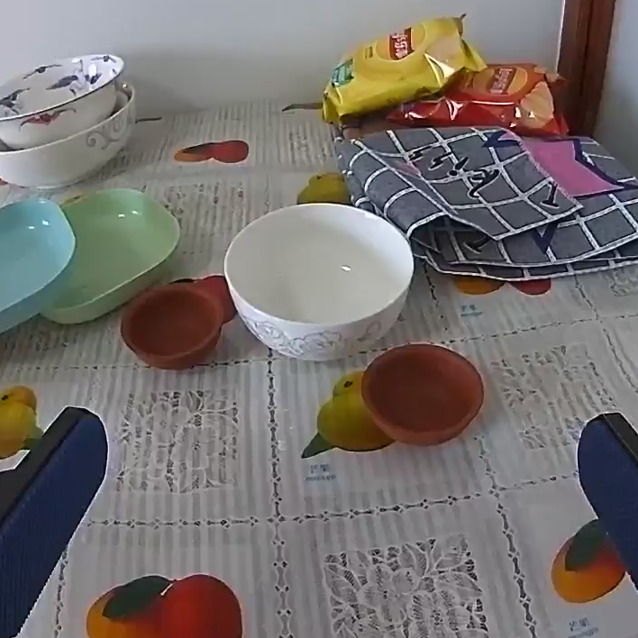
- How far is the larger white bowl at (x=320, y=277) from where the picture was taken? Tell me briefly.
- Somewhere near 0.403 m.
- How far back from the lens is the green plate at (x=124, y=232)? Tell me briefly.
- Somewhere near 0.481 m.
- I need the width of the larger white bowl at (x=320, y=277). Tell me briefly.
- 0.119 m
